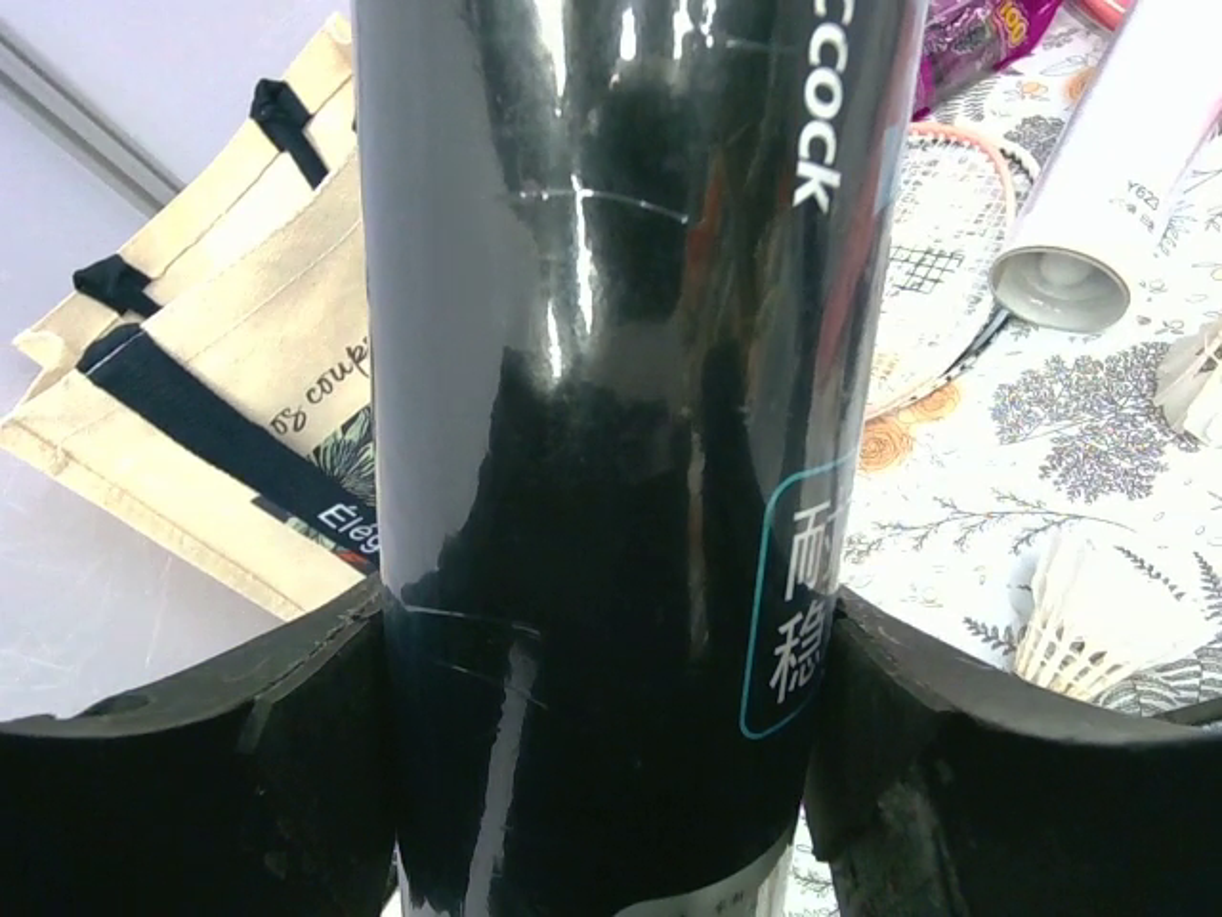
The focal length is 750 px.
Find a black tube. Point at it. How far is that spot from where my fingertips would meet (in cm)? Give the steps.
Where the fingertips would meet: pixel (604, 562), depth ≈ 14.9 cm
Black tube: pixel (631, 195), depth ≈ 6.6 cm
Forward = object depth − fingertip depth = 6.6 − 14.9 = -8.3 cm
Right of the fingertips ≈ 0.3 cm
Down from the fingertips ≈ -4.3 cm
Total distance = √(forward² + right² + down²) = √((-8.3)² + 0.3² + (-4.3)²) = 9.4 cm
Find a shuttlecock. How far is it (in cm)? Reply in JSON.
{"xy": [1110, 619], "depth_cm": 27.3}
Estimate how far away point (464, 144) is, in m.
0.068
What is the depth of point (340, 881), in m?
0.091
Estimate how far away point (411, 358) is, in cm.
7.8
